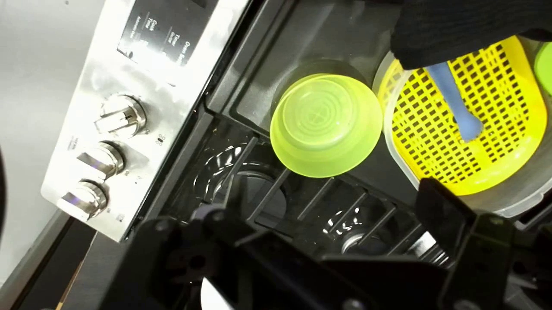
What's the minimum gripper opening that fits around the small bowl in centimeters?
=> 11.8
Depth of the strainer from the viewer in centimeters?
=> 36.6
